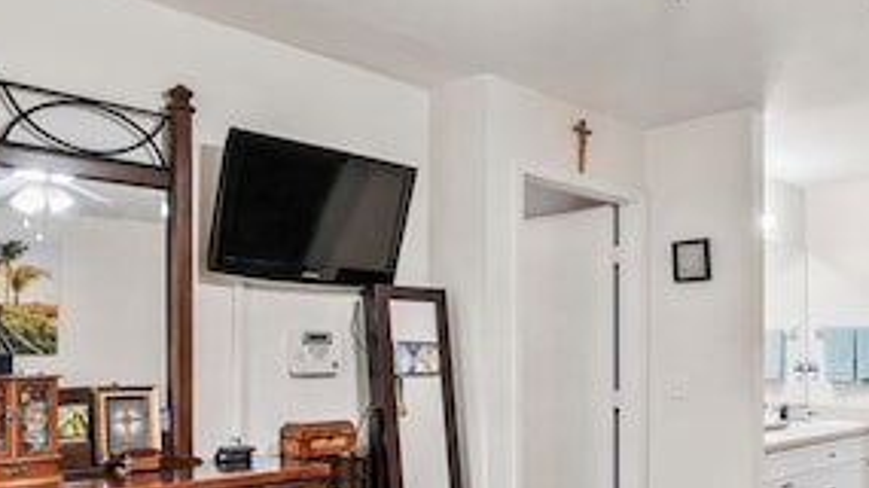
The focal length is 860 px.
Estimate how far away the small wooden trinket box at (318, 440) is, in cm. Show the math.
Edges: (278, 441), (358, 437)
True span ≈ 29.4 cm
Apparent span = √((358 - 278)² + (441 - 437)²) = 80 px
Distance from the camera = focal length · true span / apparent span = 860 · 29.4 / 80 = 316.1 cm
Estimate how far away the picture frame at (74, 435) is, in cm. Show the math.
Edges: (74, 386), (78, 472)
True span ≈ 27.0 cm
Apparent span = √((78 - 74)² + (472 - 386)²) = 86 px
Distance from the camera = focal length · true span / apparent span = 860 · 27.0 / 86 = 270.0 cm
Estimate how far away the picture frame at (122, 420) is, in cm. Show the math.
Edges: (114, 386), (114, 462)
True span ≈ 24.1 cm
Apparent span = 462 - 386 = 76 px
Distance from the camera = focal length · true span / apparent span = 860 · 24.1 / 76 = 272.7 cm
